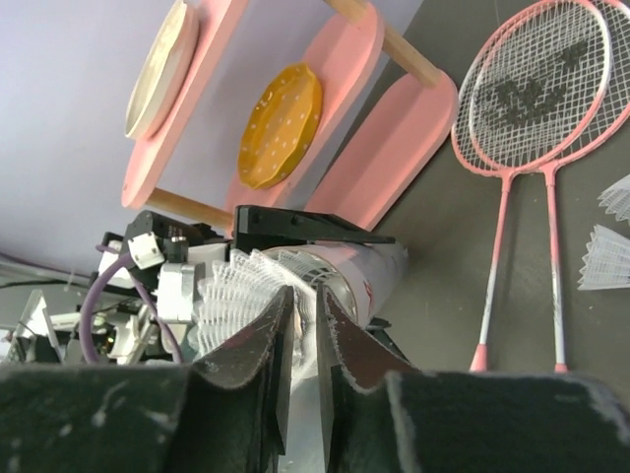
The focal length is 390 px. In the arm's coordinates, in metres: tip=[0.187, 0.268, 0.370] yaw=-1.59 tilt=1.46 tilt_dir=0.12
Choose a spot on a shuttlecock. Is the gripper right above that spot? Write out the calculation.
Shuttlecock: pixel (606, 260)
Where the gripper would land: (603, 387)
Error right in the picture ≈ 0.047 m
Error up in the picture ≈ 0.099 m
Picture right, in the arm's axes = (cos(yaw), sin(yaw)) = (cos(-1.59), sin(-1.59)) = (-0.019, -1.000)
Picture up, in the arm's axes = (-sin(yaw), cos(yaw)) = (1.000, -0.019)
Move = error right × picture right + error up × picture up = 0.047 × (-0.019, -1.000) + 0.099 × (1.000, -0.019) = (0.098, -0.049) m
Target = tip + move = (0.187, 0.268) + (0.098, -0.049) = (0.285, 0.219) m
Distance to move = √(0.098² + (-0.049)²) = 0.110 m
Lined up (within 0.02 m)? 0.110 ≥ 0.02, so no
